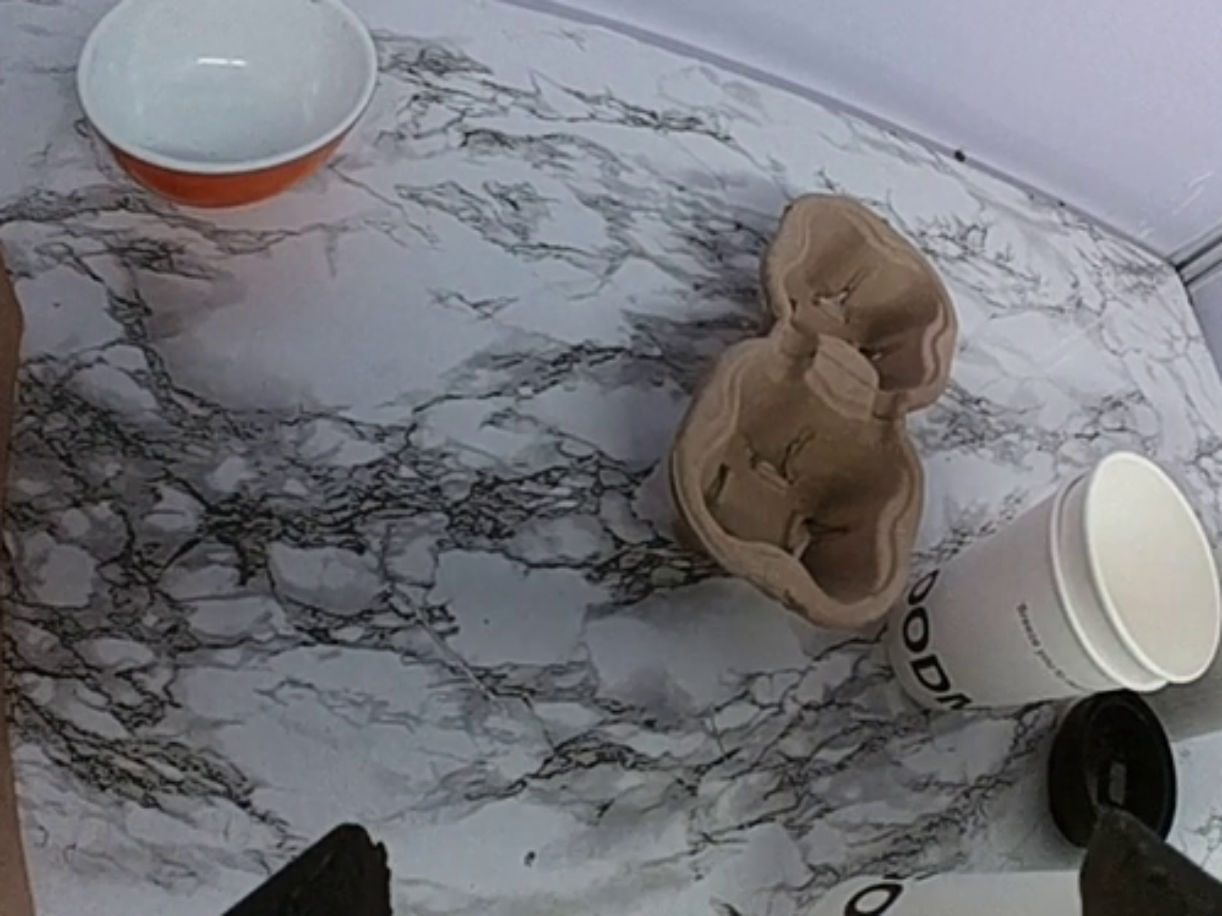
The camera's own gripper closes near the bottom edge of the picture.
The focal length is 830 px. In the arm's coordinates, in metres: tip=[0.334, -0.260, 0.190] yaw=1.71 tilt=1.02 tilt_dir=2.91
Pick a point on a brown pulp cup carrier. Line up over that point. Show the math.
Brown pulp cup carrier: pixel (794, 456)
Going straight down, the gripper lands at: (447, 848)
Gap right in the picture ≈ 0.128 m
Gap up in the picture ≈ 0.164 m
Picture right, in the arm's axes = (cos(yaw), sin(yaw)) = (cos(1.71), sin(1.71)) = (-0.139, 0.990)
Picture up, in the arm's axes = (-sin(yaw), cos(yaw)) = (-0.990, -0.139)
Move = gap right × picture right + gap up × picture up = 0.128 × (-0.139, 0.990) + 0.164 × (-0.990, -0.139) = (-0.180, 0.104) m
New position = tip + move = (0.334, -0.260) + (-0.180, 0.104) = (0.154, -0.156) m
Length of the move = √((-0.180)² + 0.104²) = 0.208 m
Lined up before the move (within 0.02 m)? 0.208 ≥ 0.02, so no
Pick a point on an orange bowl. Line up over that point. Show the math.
Orange bowl: pixel (224, 77)
Going straight down, the gripper lands at: (447, 848)
Gap right in the picture ≈ -0.146 m
Gap up in the picture ≈ 0.270 m
Picture right, in the arm's axes = (cos(yaw), sin(yaw)) = (cos(1.71), sin(1.71)) = (-0.139, 0.990)
Picture up, in the arm's axes = (-sin(yaw), cos(yaw)) = (-0.990, -0.139)
Move = gap right × picture right + gap up × picture up = -0.146 × (-0.139, 0.990) + 0.270 × (-0.990, -0.139) = (-0.247, -0.182) m
New position = tip + move = (0.334, -0.260) + (-0.247, -0.182) = (0.087, -0.442) m
Length of the move = √((-0.247)² + (-0.182)²) = 0.307 m
Lined up before the move (within 0.02 m)? 0.307 ≥ 0.02, so no
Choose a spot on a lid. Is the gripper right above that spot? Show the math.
Lid: pixel (1110, 760)
Going straight down, the gripper lands at: (447, 848)
Gap right in the picture ≈ 0.324 m
Gap up in the picture ≈ 0.033 m
Picture right, in the arm's axes = (cos(yaw), sin(yaw)) = (cos(1.71), sin(1.71)) = (-0.139, 0.990)
Picture up, in the arm's axes = (-sin(yaw), cos(yaw)) = (-0.990, -0.139)
Move = gap right × picture right + gap up × picture up = 0.324 × (-0.139, 0.990) + 0.033 × (-0.990, -0.139) = (-0.078, 0.316) m
New position = tip + move = (0.334, -0.260) + (-0.078, 0.316) = (0.256, 0.056) m
Length of the move = √((-0.078)² + 0.316²) = 0.325 m
Lined up (within 0.02 m)? 0.325 ≥ 0.02, so no
